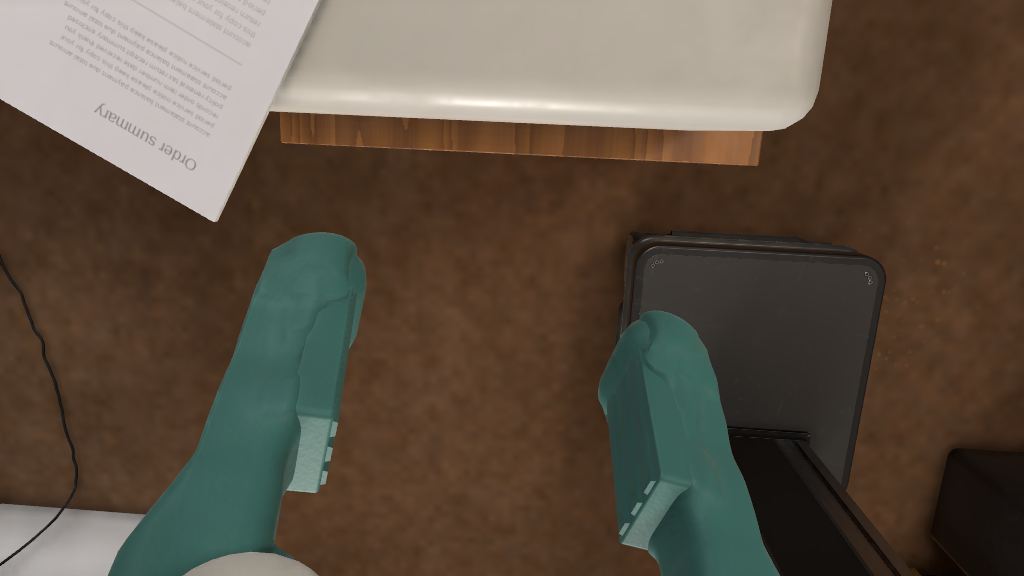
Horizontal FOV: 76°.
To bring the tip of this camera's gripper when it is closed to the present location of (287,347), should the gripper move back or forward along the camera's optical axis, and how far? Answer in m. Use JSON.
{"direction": "back", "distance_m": 0.031}

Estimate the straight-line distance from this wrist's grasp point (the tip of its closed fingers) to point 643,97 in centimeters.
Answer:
25.1

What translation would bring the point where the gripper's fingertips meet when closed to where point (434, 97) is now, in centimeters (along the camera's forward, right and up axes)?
(22.5, -3.7, 10.9)

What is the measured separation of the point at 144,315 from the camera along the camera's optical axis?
4.601 ft

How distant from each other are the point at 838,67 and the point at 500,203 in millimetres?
678

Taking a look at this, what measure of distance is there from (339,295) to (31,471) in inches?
72.12

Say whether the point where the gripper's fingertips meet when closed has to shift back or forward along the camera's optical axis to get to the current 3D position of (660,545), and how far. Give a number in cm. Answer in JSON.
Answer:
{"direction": "back", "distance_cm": 2.8}

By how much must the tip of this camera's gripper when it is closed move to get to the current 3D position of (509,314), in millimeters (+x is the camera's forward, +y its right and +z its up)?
(1230, -1, -48)

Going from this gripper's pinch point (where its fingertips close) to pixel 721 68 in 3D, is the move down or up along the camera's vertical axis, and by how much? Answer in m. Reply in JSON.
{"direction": "up", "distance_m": 0.119}

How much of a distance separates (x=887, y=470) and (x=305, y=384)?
5.196ft

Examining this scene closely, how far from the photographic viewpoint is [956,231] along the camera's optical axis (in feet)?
4.132

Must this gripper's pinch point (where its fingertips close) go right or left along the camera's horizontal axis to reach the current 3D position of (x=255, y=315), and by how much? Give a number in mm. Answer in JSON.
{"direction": "left", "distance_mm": 34}

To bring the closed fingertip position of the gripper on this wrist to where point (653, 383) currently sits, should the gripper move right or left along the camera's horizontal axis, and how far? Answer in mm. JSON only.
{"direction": "right", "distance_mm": 28}

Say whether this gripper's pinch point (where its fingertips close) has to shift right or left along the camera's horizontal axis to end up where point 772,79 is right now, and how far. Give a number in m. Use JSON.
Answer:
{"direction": "right", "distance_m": 0.137}

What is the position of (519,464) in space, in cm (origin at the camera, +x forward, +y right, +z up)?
(143.2, 1.7, -38.9)

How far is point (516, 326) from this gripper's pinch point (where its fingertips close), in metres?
1.238

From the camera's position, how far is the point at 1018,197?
48.74 inches

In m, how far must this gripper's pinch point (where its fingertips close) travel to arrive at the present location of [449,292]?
1.233

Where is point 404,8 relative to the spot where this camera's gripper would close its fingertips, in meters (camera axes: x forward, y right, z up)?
(0.211, -0.051, 0.151)

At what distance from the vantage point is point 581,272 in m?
1.323
